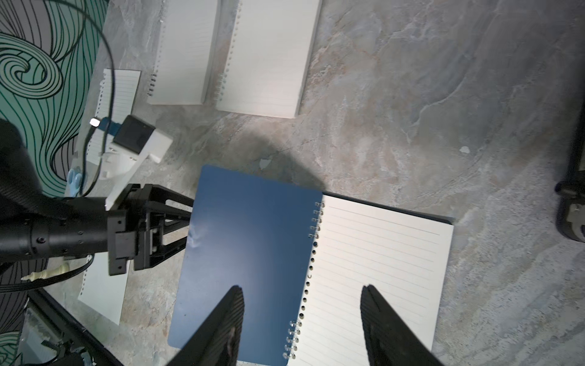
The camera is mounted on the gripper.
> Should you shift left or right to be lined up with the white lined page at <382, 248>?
Pretty sure it's right.
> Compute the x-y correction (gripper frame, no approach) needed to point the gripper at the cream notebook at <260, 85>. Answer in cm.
You'd move 5.8 centimeters to the left and 6.9 centimeters up.
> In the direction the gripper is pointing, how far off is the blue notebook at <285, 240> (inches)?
Around 5.3 inches to go.
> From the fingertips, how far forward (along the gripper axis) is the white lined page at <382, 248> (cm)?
It's 12.2 centimeters.
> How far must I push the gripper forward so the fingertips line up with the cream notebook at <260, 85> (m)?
About 0.281 meters, forward only.
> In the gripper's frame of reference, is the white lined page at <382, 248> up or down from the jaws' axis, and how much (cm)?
The gripper should go 8.7 centimeters down.
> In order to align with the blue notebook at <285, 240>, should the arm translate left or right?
Left, no doubt.
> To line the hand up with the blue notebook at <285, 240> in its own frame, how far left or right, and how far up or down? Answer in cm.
To center the blue notebook at <285, 240> on the tool axis, the gripper moves 1.5 centimeters to the left and 8.8 centimeters down.
